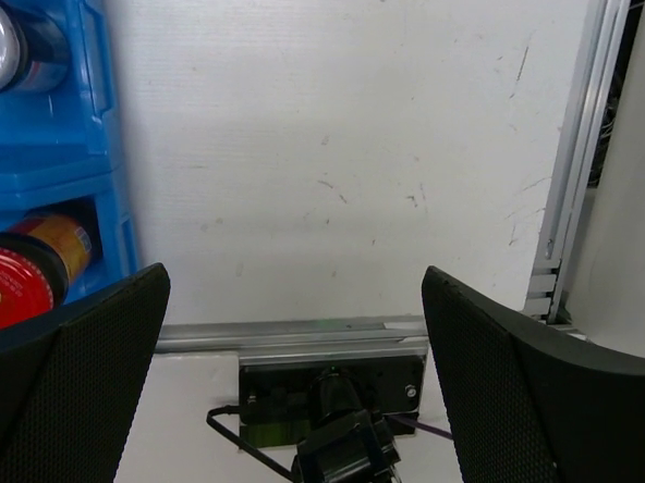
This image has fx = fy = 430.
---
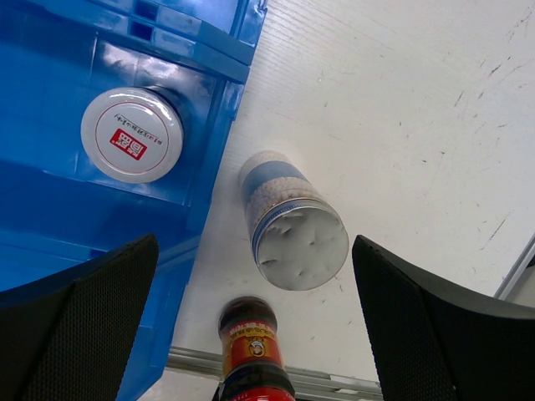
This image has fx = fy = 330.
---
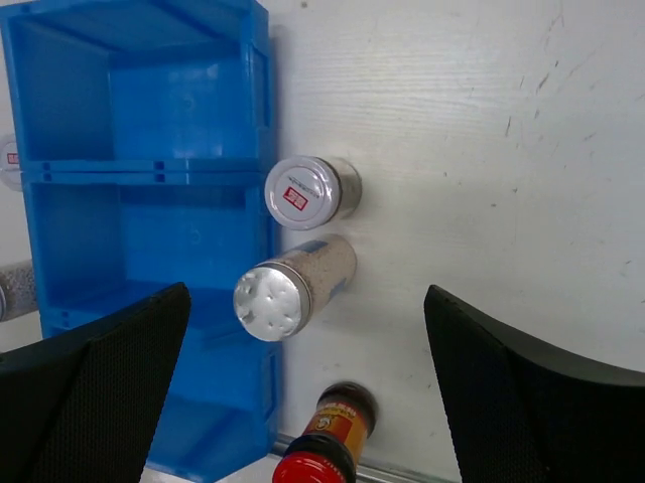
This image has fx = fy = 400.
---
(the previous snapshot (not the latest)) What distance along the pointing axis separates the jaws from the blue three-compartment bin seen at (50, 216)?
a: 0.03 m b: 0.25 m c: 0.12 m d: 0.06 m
d
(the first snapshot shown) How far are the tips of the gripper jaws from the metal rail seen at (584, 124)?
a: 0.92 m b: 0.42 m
b
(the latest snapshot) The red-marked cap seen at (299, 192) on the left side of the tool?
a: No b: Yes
b
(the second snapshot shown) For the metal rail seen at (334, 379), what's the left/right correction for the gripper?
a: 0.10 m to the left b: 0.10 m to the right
b
